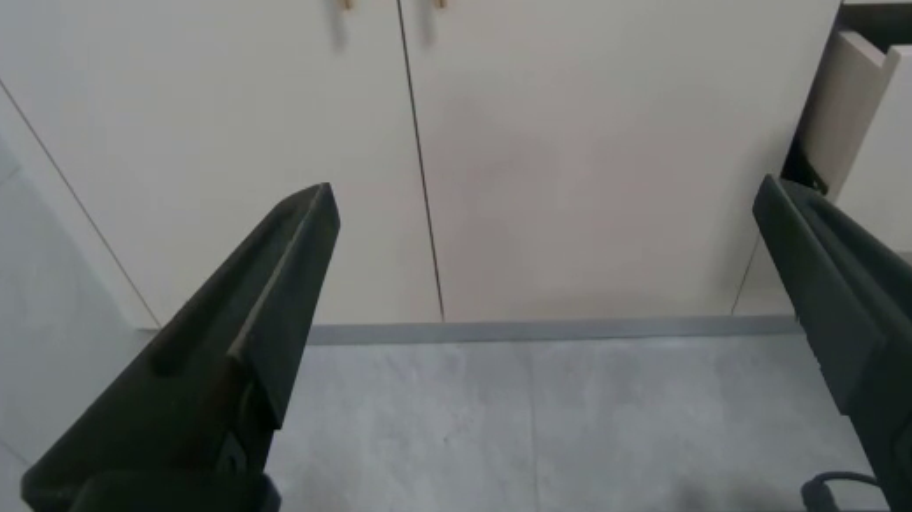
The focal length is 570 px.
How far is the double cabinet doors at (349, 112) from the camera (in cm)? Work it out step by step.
True size ≈ 77.2 cm
Endpoints: (25, 112), (798, 112)
Size in pixels = 798 - 25 = 773 px
Depth = focal length * true size / size in pixels = 570 * 77.2 / 773 = 56.9 cm
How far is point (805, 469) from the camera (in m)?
0.71
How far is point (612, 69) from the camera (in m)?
0.54
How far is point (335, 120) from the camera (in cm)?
56.7
